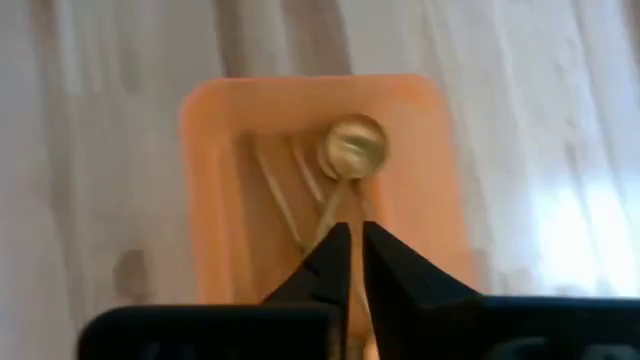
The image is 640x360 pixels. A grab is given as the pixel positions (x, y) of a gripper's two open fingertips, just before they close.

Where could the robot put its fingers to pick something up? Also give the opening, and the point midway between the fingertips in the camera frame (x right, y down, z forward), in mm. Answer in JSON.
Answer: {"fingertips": [[324, 106], [374, 191]], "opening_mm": 64, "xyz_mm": [16, -20, 212]}

